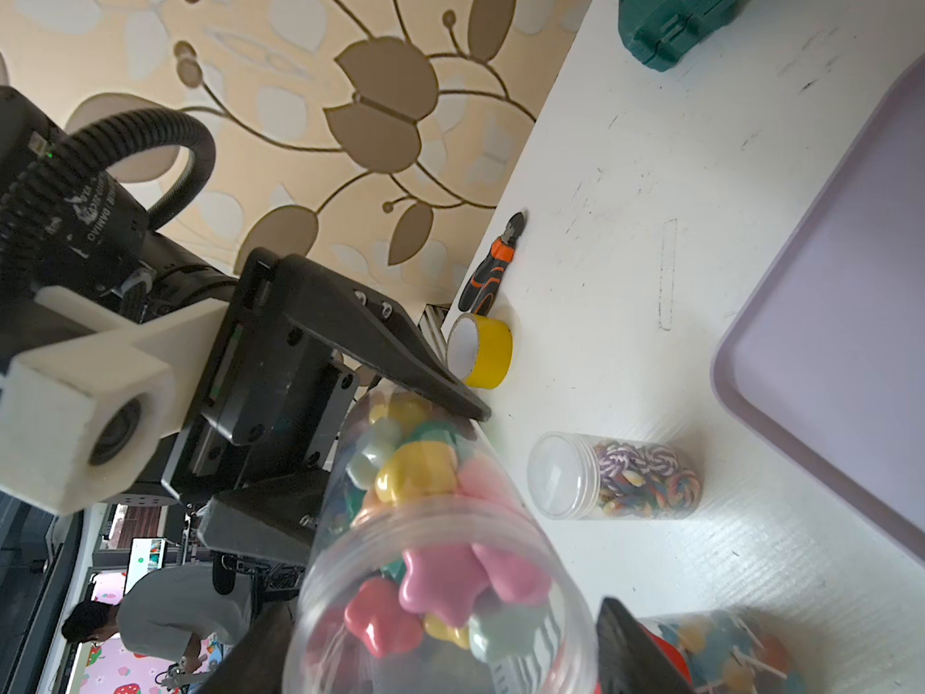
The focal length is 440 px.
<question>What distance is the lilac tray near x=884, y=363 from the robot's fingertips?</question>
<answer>around 288 mm</answer>
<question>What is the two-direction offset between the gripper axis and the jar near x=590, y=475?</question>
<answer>right: 96 mm, down: 84 mm</answer>
